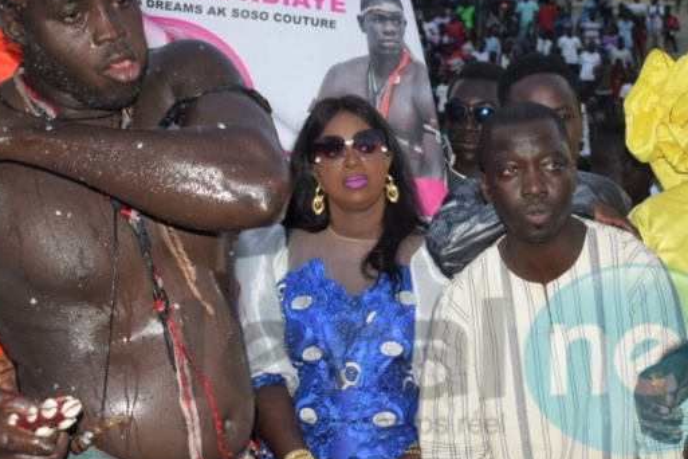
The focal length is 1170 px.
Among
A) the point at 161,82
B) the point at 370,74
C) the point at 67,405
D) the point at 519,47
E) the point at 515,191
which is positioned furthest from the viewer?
the point at 519,47

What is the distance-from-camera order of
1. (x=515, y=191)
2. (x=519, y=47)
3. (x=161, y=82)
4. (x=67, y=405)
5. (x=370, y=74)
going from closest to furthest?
(x=67, y=405) → (x=161, y=82) → (x=515, y=191) → (x=370, y=74) → (x=519, y=47)

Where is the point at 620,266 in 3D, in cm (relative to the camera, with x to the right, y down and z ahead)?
(80, 11, 335)

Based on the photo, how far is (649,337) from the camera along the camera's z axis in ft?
10.8

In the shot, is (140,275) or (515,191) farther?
(515,191)

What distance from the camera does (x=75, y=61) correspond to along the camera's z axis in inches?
99.6

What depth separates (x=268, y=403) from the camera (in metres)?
3.70

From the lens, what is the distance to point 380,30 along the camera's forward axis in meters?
5.88

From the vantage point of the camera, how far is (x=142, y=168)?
2295mm

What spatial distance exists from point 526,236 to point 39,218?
4.60 ft

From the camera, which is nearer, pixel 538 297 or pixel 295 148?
pixel 538 297

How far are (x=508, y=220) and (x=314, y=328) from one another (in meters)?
0.79

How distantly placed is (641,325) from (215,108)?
146 cm

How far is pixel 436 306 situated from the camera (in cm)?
345

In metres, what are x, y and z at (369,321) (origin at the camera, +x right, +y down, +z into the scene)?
(0.08, 0.30, 3.76)

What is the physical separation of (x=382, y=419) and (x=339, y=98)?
1122mm

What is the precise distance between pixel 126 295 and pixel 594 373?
1.42 m

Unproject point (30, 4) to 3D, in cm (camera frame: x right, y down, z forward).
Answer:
(-65, -47, 254)

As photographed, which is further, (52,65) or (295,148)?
(295,148)

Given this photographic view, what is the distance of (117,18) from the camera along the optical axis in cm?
255

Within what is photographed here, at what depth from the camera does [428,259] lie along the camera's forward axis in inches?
152

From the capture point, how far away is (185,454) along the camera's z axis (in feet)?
8.38

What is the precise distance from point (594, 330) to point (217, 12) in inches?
120
